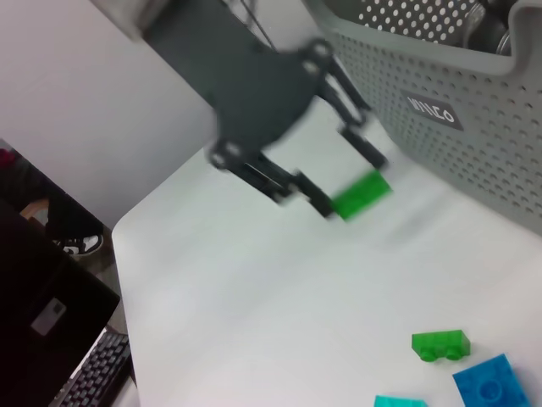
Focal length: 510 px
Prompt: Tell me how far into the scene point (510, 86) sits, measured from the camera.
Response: Its depth is about 22.9 cm.

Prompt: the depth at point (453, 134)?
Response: 31.4 cm.

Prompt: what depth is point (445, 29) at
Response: Maybe 49.7 cm.

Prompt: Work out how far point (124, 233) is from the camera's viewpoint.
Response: About 70.2 cm from the camera.

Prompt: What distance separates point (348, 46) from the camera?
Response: It's 36.1 cm away.

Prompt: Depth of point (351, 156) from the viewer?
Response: About 51.1 cm from the camera.

